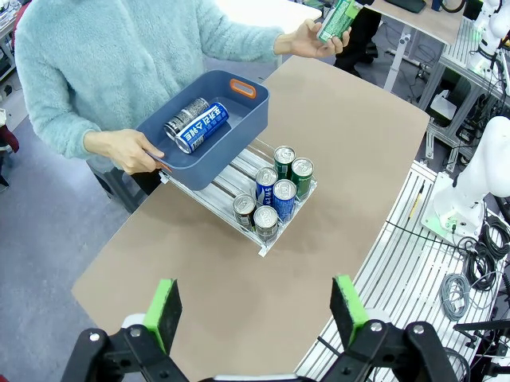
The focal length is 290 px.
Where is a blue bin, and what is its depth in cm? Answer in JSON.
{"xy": [245, 99], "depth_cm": 68.2}
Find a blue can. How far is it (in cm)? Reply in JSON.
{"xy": [208, 122], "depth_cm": 62.4}
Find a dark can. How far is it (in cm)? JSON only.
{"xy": [266, 178], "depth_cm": 64.3}
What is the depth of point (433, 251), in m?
0.804
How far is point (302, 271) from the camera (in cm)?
68.1
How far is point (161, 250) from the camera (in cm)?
72.2
